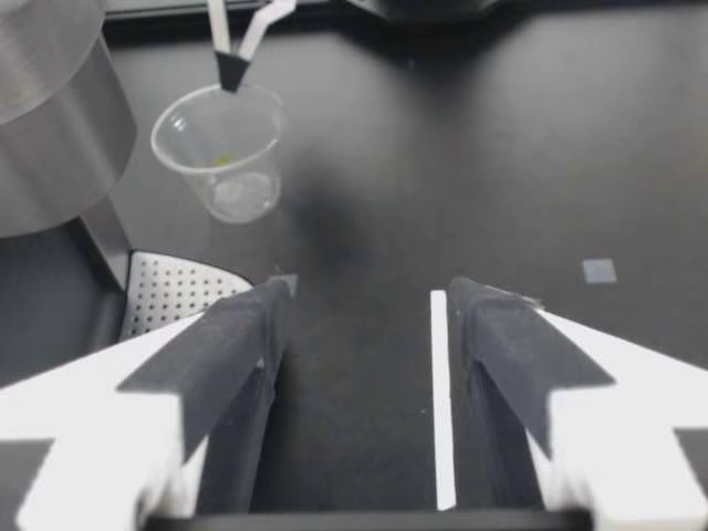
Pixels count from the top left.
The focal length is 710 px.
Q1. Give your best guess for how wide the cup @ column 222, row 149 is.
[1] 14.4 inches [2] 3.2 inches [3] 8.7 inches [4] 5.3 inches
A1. [2] 3.2 inches

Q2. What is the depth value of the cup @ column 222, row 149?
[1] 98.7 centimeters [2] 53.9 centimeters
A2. [2] 53.9 centimeters

